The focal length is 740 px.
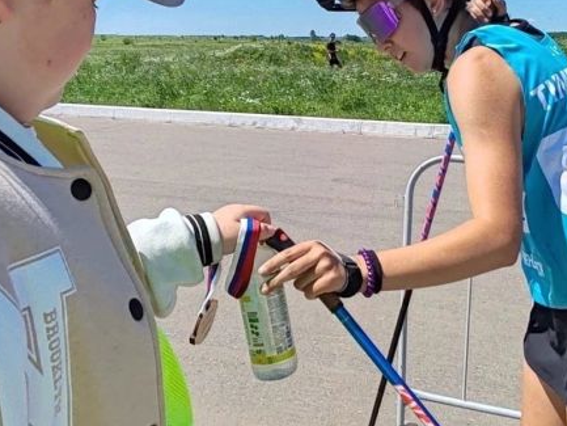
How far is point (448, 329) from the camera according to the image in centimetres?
450

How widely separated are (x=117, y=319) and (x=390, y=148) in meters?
9.56

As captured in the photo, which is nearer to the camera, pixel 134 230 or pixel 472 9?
pixel 134 230

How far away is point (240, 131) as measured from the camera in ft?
40.1

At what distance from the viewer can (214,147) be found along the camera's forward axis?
10.6 m

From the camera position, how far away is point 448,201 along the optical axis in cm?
720

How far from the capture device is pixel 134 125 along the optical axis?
1331cm

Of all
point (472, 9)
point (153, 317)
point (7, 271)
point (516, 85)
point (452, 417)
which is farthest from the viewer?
point (452, 417)

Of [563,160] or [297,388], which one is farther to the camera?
[297,388]

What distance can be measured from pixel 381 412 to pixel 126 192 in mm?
4909

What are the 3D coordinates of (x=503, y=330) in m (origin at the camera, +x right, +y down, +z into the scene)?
(1.33, 0.71, 4.44)

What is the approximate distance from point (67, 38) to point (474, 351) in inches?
143

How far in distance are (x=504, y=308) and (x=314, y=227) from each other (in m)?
2.12

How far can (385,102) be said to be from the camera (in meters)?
14.7

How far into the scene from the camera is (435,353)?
4.21 metres

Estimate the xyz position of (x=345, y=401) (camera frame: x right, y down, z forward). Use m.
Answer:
(0.31, 0.94, 3.73)

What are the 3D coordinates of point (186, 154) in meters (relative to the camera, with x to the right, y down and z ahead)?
(-1.31, -0.81, 10.13)

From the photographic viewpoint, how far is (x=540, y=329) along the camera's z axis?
6.84ft

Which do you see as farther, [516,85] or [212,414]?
[212,414]

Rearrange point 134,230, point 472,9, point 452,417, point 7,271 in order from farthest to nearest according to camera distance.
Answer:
point 452,417
point 472,9
point 134,230
point 7,271

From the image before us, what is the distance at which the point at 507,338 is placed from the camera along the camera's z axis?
4.35 meters

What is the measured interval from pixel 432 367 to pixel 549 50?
2505 millimetres

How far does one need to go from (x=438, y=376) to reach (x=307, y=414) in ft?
2.57
